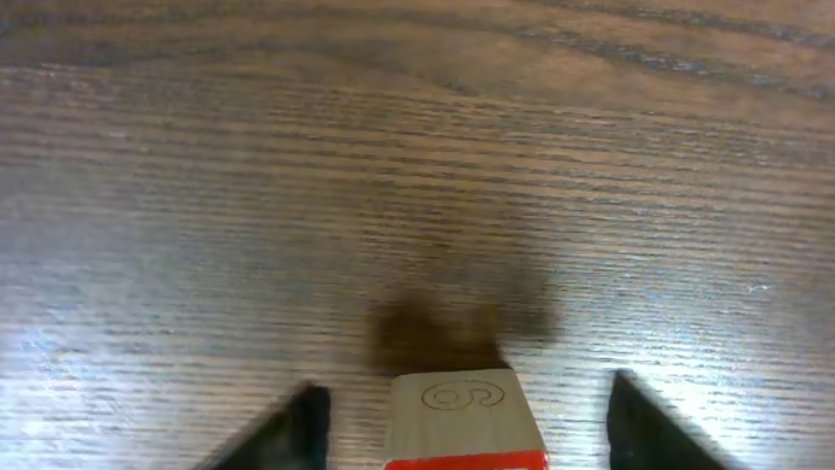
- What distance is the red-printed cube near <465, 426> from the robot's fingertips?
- 0.007 m
